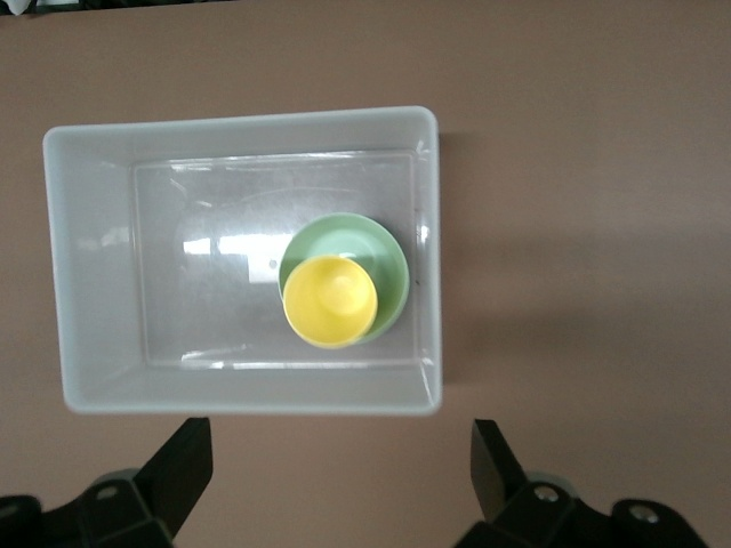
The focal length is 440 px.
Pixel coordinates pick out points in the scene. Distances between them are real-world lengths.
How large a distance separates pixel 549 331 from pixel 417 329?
13.1cm

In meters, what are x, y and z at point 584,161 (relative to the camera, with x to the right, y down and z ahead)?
(0.207, -0.113, 0.423)

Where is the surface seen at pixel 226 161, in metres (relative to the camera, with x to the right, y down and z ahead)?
(-0.144, -0.119, 0.446)

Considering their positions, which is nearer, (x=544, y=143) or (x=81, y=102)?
(x=544, y=143)

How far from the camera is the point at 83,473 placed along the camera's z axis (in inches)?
19.11

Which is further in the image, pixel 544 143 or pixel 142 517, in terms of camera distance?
pixel 544 143

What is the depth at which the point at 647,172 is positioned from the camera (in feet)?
1.376

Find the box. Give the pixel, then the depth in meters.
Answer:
(91, 285), 0.405 meters

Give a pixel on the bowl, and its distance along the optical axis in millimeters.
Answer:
[386,257], 412 millimeters

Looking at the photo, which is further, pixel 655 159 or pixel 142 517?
pixel 655 159

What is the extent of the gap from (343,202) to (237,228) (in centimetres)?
11.2

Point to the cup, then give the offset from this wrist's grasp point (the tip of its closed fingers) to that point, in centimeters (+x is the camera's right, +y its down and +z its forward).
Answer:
(330, 300), offset (-2.3, -4.3, 22.4)

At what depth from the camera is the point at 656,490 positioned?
440 millimetres

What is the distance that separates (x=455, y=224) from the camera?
0.437 metres

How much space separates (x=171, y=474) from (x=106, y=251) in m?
0.370

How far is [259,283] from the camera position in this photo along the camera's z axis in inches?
17.92

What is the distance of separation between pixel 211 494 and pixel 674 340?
0.503 meters

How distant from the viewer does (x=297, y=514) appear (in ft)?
1.545

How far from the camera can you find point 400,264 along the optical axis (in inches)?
15.81

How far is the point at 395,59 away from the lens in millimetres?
429
